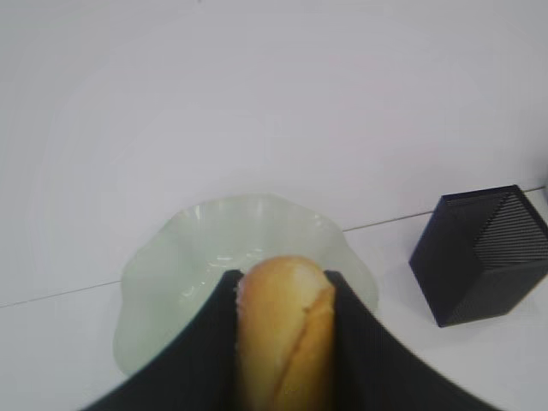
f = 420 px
How far is pixel <464, 324> from pixel <266, 91>? In centimetres, please. Digits only.
=> 38.6
Give the depth of pixel <282, 148> relative to the camera. In centimetres, please. Digits only.
=> 53.3
Can you see whether pixel <321, 293> or pixel <63, 21> is farther from the camera?
=> pixel <63, 21>
What distance separates pixel <464, 324> from the camera? In centimetres, please. Digits only.
=> 39.5
